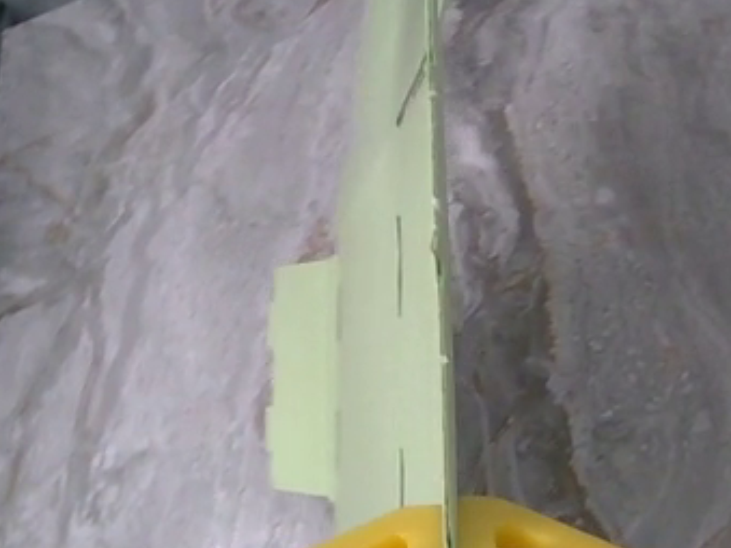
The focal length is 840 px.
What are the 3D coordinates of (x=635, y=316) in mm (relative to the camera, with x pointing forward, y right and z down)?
(378, 124, 19)

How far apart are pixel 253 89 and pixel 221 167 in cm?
6.3

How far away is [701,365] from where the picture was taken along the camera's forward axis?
1.168 feet

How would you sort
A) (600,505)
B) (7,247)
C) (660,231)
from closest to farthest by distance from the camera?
(600,505), (660,231), (7,247)

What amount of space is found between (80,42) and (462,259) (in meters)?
0.377

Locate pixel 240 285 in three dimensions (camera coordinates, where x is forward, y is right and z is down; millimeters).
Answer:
(466, -67, 6)

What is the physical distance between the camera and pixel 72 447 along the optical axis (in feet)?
1.471

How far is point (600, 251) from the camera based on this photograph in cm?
40.2

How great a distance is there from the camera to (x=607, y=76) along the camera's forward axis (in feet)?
1.494

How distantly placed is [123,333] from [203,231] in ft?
0.234

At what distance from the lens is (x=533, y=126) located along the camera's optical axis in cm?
45.5

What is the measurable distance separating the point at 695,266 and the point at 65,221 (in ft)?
1.233

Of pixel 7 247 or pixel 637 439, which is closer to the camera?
pixel 637 439

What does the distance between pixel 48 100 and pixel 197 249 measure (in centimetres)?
21.1

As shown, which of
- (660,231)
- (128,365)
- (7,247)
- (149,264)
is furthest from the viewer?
(7,247)

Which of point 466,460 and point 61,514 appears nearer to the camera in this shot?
point 466,460

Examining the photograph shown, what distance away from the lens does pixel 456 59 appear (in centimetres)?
50.1

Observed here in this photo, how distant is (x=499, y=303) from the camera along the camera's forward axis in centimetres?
40.6

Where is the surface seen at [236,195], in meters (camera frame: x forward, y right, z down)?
(0.503, -0.075, -0.047)

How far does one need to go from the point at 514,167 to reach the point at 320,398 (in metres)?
0.161

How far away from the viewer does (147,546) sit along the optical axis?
40.4 centimetres

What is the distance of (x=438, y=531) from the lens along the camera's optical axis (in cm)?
8.4

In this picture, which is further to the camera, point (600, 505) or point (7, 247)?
point (7, 247)
